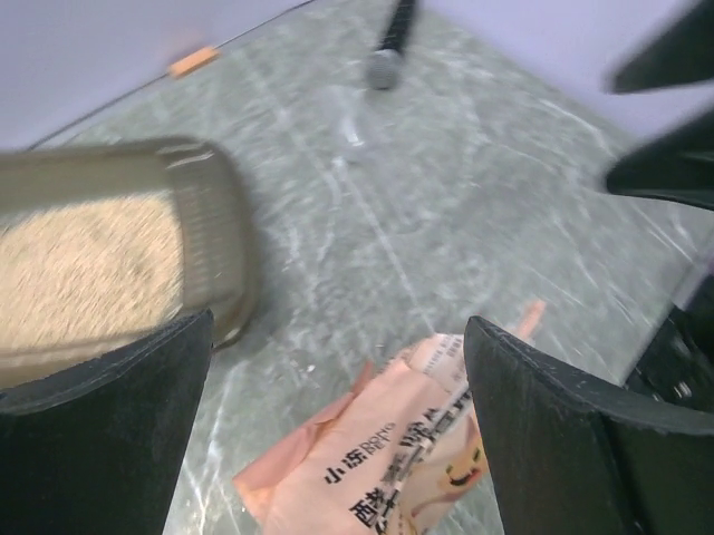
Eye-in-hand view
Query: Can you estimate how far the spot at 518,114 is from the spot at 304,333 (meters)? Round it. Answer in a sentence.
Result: The vector from the spot at 304,333 to the spot at 518,114 has a length of 0.47 m.
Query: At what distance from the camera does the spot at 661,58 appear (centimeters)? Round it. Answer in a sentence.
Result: The camera sees the spot at 661,58 at a depth of 24 cm.
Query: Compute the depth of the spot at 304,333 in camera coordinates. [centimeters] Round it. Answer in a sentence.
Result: The spot at 304,333 has a depth from the camera of 48 cm.
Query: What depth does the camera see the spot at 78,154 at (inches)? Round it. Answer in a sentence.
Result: The spot at 78,154 appears at a camera distance of 19 in.
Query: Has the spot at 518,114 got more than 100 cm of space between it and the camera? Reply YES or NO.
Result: NO.
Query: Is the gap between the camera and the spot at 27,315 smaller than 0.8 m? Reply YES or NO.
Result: YES.
